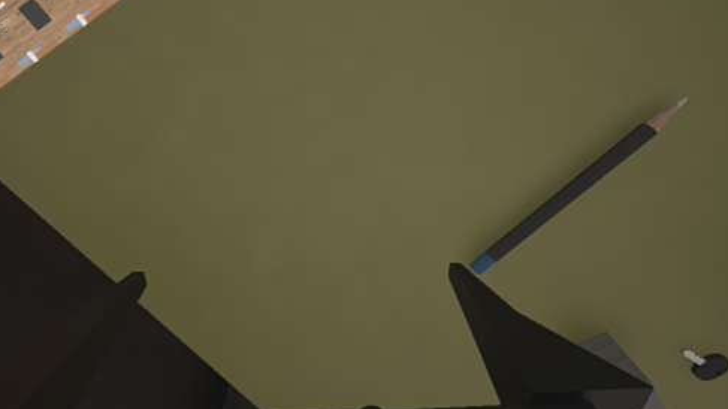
How far left or right of the fingertips is the key (mm)? Return JSON. Count right as positive.
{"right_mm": 314}
What is the vertical displacement of the key from the gripper axis in the gripper's frame (mm)? Return JSON. Positive means up.
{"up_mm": -176}
How far forward is the key, measured from the fingertips along where the gripper points (mm)? Return JSON.
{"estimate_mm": 84}
How far ahead of your fingertips is the pencil, counting only the way the gripper faces (mm)? Return JSON.
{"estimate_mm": 78}
L/R offset to point (435, 293) from the tips (mm)? Return JSON. Use signs: + is right.
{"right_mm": 84}
What two moves in the plane normal to the approach direction would put the TCP in line with point (520, 2) (mm)? Return JSON. Count right and up as positive.
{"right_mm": 104, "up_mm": 88}
State the up/down offset of point (435, 293) from the gripper's pointing line in the gripper frame. Answer in mm. Return JSON. Use signs: + is up.
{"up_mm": -96}
